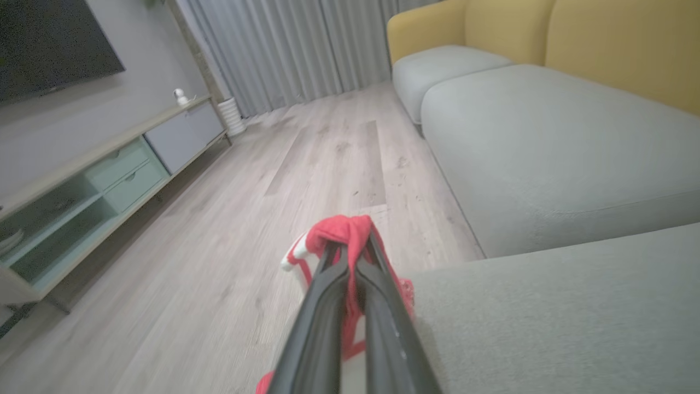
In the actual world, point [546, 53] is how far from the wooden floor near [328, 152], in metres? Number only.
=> 1.351
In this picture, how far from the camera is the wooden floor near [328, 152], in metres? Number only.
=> 1.926
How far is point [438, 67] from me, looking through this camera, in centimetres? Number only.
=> 158.9
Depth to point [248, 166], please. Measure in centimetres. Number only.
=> 212.2
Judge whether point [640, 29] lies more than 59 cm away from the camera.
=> Yes.
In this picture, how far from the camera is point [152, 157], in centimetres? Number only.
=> 177.1
